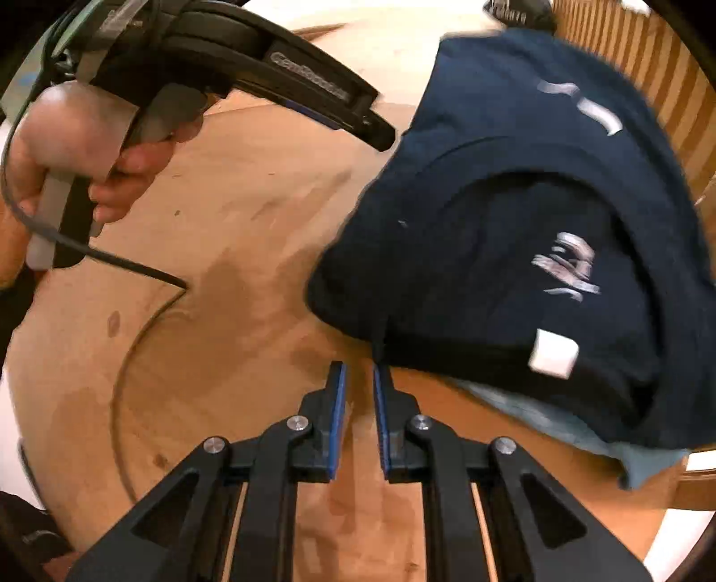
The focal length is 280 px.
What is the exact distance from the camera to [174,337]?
0.20 metres

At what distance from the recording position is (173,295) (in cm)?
21.4

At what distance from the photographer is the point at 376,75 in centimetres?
33.7

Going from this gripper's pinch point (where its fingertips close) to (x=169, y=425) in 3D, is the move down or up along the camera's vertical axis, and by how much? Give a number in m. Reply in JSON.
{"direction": "down", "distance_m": 0.059}

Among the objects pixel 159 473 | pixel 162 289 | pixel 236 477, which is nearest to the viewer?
pixel 236 477

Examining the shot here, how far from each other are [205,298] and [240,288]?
3.6 cm

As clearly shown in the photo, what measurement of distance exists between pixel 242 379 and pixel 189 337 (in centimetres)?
6.7

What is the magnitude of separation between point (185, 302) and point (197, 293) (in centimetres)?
1.5

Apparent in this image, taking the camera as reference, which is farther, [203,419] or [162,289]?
[162,289]

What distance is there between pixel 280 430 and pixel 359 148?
0.26m

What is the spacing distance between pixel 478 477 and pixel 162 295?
27.6cm

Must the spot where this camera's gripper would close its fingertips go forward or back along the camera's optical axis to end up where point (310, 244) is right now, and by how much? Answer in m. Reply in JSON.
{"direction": "forward", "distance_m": 0.076}

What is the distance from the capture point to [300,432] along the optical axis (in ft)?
0.25

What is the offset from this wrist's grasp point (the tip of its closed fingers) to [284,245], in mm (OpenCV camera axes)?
(-58, -82, 81)

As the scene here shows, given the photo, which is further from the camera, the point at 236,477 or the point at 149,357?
the point at 149,357

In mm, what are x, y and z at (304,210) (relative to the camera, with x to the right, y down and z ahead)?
(-44, -78, 222)

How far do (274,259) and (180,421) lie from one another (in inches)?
5.78

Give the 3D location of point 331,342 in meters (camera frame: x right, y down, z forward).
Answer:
(-0.015, 0.025, 0.171)

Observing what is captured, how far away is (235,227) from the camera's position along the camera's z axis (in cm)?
23.1

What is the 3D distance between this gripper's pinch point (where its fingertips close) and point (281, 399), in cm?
6.2

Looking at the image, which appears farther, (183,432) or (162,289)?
(162,289)

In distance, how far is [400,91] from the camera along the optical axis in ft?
0.98

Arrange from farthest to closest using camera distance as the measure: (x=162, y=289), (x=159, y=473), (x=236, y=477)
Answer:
1. (x=162, y=289)
2. (x=159, y=473)
3. (x=236, y=477)

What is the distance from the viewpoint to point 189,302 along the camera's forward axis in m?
0.21

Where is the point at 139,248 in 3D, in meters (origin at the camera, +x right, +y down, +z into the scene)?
(-0.276, -0.069, 0.265)

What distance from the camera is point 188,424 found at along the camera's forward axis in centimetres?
16.1

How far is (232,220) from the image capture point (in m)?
0.24
